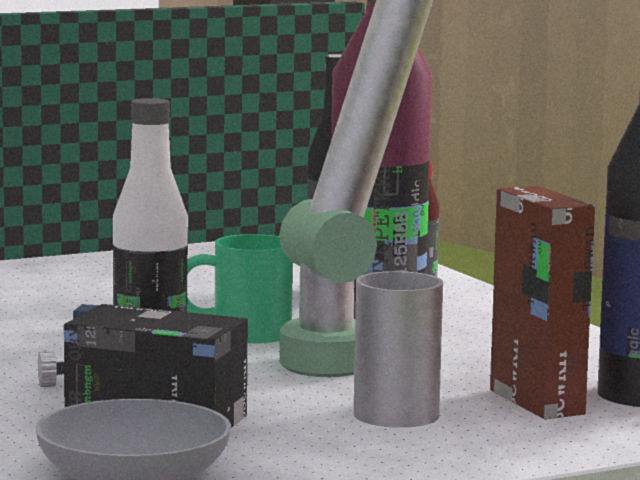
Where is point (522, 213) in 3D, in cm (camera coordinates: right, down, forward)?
(15.8, -2.1, 165.7)

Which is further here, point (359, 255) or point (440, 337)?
point (359, 255)

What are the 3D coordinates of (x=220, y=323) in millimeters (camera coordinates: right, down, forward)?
(-75, 63, 1608)

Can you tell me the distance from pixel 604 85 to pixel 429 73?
3.807 m

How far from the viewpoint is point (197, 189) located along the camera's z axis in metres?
2.256

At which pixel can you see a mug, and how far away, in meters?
[398,349], 1.609 meters

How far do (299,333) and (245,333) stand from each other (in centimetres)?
14.0

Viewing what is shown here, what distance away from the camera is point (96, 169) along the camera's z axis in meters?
2.198

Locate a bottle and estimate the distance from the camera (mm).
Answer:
(150, 219), 1680 mm

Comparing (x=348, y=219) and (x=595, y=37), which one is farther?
(x=595, y=37)

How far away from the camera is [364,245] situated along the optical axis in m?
1.749

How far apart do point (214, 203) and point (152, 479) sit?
85.8 cm

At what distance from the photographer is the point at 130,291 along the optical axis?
5.558 feet

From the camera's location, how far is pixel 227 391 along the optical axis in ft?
5.237

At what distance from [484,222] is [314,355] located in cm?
428.0

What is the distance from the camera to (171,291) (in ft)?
5.569

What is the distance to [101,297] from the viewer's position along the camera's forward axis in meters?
2.019

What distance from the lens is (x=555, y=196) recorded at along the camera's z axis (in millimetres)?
1661

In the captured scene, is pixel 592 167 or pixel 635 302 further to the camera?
pixel 592 167
